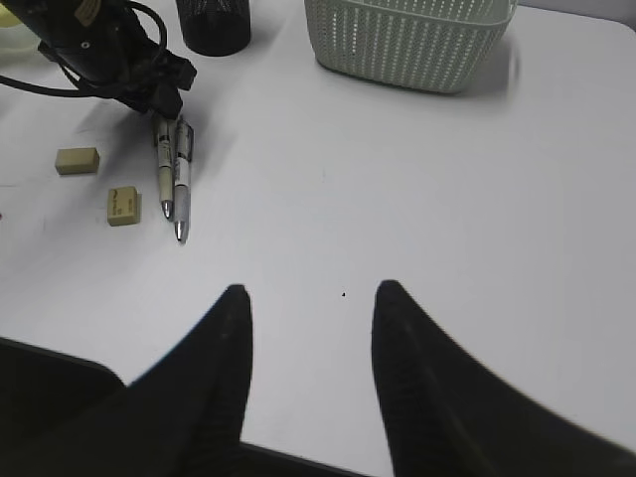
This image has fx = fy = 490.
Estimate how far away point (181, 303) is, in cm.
35.1
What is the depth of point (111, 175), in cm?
41.8
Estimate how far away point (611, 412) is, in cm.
31.7
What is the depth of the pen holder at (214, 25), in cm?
51.1
